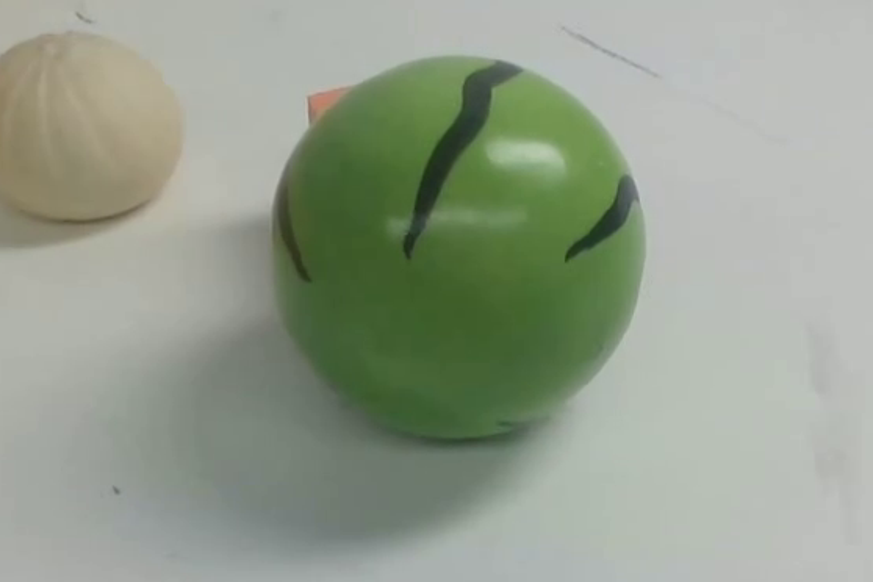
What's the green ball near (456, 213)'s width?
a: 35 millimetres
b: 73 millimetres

b

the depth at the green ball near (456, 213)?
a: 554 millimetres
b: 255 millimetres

b

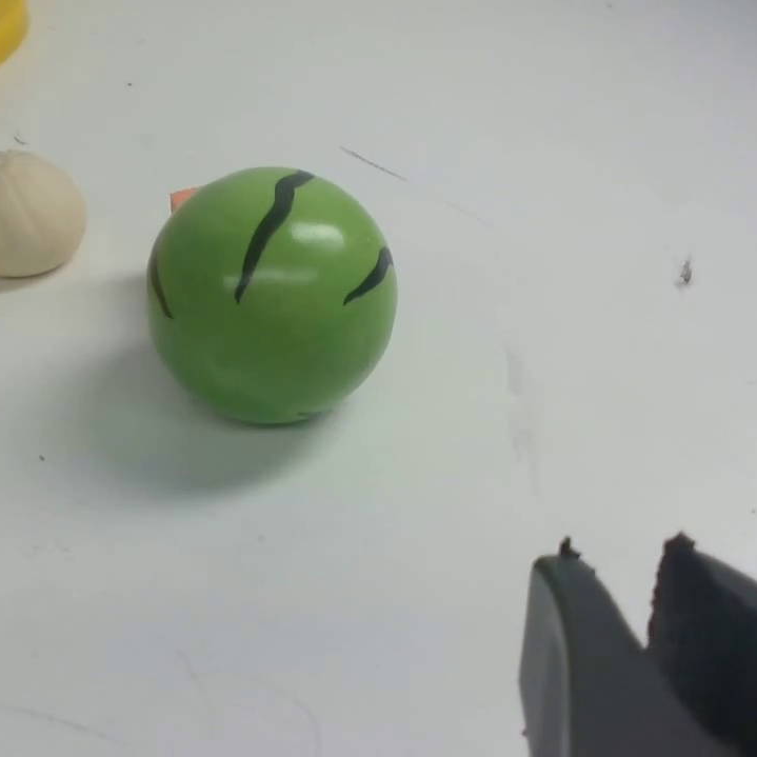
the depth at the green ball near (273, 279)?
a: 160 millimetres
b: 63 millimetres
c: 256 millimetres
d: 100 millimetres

c

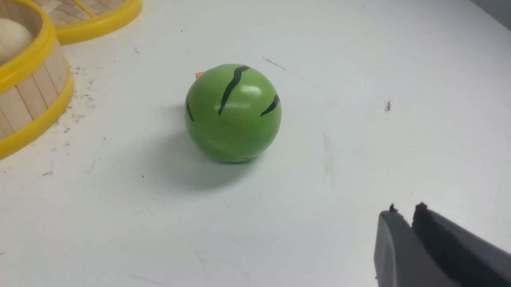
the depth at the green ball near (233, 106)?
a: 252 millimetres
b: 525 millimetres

a

